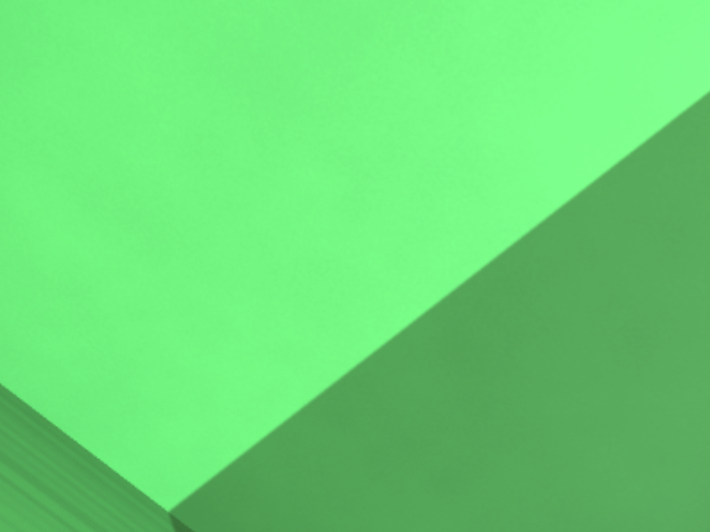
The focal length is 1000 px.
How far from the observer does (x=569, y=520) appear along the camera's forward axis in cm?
21.9

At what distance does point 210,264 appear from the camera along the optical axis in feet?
0.678

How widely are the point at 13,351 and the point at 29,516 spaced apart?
3.8 cm

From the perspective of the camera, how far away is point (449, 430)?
214 millimetres

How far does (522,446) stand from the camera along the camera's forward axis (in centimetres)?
21.1

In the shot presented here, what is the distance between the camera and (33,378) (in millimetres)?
239

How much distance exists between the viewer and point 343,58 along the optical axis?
17.5cm

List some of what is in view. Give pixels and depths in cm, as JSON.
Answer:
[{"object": "bin", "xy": [393, 282], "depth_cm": 19.7}]

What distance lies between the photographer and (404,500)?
229 millimetres

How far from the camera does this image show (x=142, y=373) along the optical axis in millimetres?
229

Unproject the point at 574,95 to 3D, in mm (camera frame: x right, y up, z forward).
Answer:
(37, 28, 167)

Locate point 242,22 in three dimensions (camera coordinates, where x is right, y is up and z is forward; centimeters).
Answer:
(-1.9, 4.2, 17.6)
